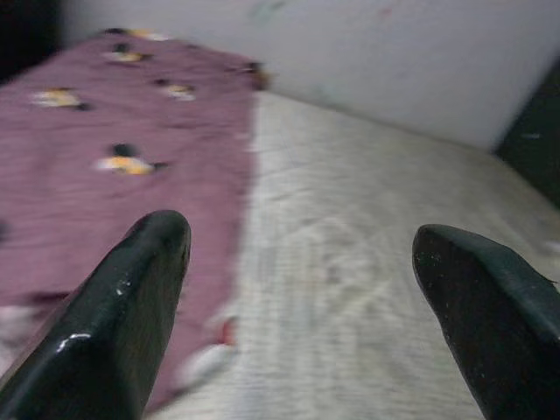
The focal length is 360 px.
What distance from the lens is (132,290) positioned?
64mm

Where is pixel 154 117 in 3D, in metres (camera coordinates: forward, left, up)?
(0.941, 0.340, 0.245)

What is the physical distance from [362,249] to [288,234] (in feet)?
0.54

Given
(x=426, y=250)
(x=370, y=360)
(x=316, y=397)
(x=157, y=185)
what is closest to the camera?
(x=426, y=250)

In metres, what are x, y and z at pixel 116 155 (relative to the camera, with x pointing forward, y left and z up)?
(0.773, 0.361, 0.120)

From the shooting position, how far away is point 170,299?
0.09 metres

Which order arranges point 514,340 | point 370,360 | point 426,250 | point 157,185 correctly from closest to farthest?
point 514,340 < point 426,250 < point 370,360 < point 157,185

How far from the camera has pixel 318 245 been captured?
738 millimetres

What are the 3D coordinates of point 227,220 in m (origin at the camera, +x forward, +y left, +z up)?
(0.676, 0.107, -0.017)

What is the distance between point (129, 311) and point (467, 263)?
68 mm

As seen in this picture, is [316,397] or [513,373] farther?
[316,397]

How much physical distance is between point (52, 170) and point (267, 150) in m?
0.52

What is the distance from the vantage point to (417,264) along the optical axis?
101mm

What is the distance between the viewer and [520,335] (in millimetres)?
61

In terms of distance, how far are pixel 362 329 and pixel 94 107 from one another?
0.82m

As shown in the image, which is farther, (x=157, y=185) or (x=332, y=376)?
(x=157, y=185)

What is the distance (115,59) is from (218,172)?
64.5 cm

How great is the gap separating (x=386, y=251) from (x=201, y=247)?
406 mm

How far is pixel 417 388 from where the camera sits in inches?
20.76

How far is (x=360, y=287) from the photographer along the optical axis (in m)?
0.67

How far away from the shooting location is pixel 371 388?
0.51 meters

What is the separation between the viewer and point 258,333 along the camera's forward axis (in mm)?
531

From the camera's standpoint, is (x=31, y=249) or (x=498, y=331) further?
(x=31, y=249)
